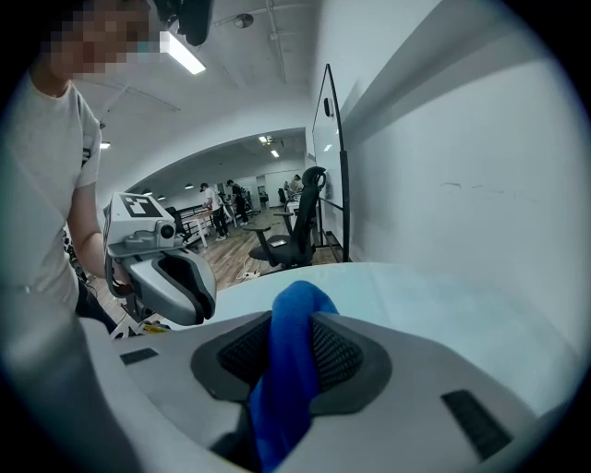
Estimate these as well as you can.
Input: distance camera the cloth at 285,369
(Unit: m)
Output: Its depth is about 0.074 m.
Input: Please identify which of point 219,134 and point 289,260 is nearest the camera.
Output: Looks like point 289,260.
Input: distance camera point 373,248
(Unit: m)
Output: Somewhere near 1.062 m.
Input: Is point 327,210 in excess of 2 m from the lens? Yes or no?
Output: Yes.
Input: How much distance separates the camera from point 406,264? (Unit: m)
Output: Roughly 0.649 m.
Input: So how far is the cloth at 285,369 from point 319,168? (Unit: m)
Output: 1.125 m
